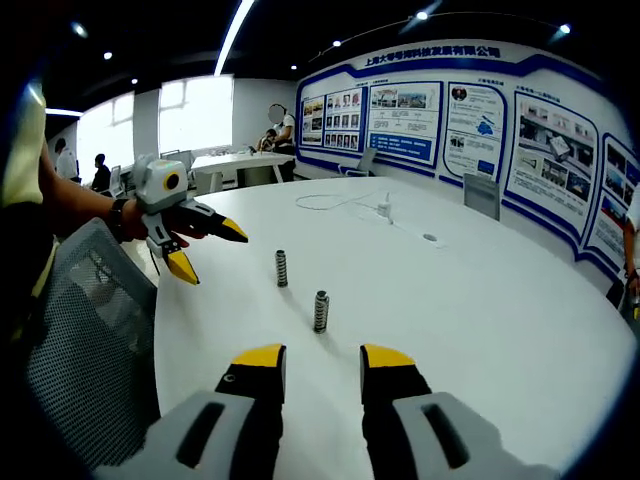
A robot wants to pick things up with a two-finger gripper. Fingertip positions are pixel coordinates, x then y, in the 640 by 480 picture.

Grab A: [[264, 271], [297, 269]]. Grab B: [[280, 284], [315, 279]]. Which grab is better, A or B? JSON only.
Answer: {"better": "A", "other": "misses"}

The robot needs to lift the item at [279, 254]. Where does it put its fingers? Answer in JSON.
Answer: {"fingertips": [[269, 269], [293, 270]]}

